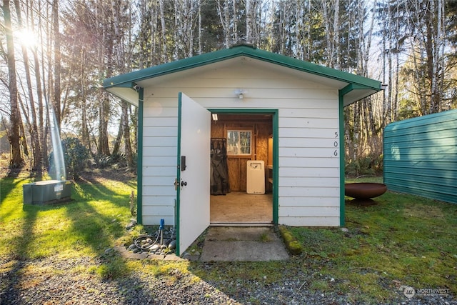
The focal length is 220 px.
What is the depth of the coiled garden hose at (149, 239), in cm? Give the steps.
Edges: (134, 242), (161, 233)
Actual size ≈ 40.9 cm
Apparent size = √((161 − 134)² + (242 − 233)²) = 28 px
Depth = focal length × actual size ÷ apparent size = 220 × 40.9 ÷ 28 = 321.4 cm
